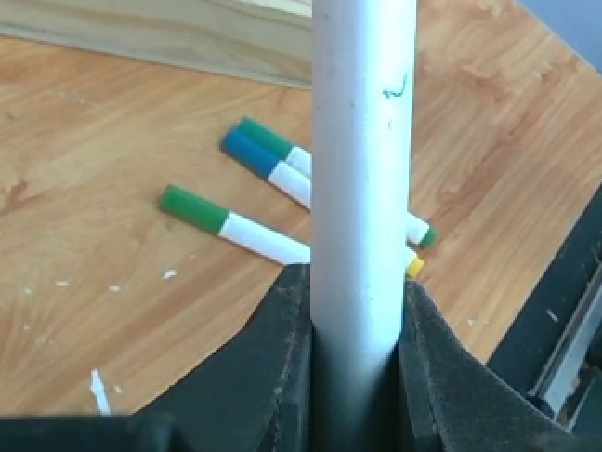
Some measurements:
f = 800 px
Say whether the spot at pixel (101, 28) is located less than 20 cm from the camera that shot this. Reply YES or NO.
NO
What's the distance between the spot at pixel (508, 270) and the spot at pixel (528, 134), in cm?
About 14.7 cm
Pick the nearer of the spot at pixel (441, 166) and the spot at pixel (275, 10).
The spot at pixel (275, 10)
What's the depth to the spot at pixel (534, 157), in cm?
About 55.6 cm
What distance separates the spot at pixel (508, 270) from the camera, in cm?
About 46.5 cm
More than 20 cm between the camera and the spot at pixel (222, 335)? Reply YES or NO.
YES
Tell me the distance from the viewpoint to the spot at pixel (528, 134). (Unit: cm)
About 57.1 cm
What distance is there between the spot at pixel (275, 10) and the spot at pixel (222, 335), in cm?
About 17.8 cm
